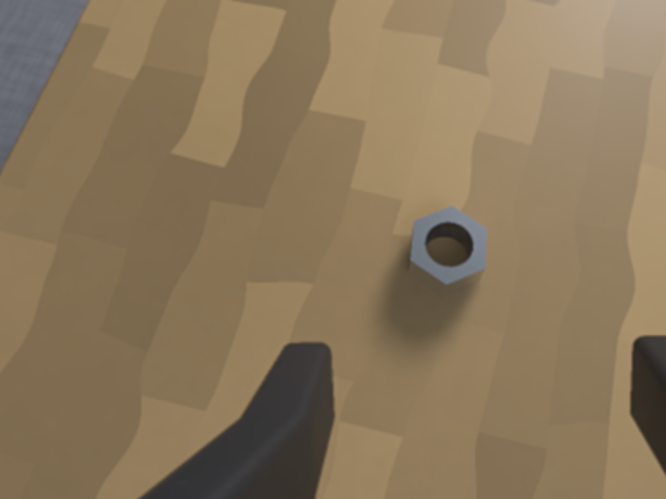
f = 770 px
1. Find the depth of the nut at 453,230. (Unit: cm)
Estimated at 27.1 cm.
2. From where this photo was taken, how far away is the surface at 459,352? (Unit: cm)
It's 26.2 cm away.
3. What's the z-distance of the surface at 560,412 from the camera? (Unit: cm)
About 25.3 cm from the camera.
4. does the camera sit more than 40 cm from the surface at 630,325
nope
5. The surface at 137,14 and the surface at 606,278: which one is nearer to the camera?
The surface at 606,278, it seems.
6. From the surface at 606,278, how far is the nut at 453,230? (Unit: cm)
5.8 cm or so.
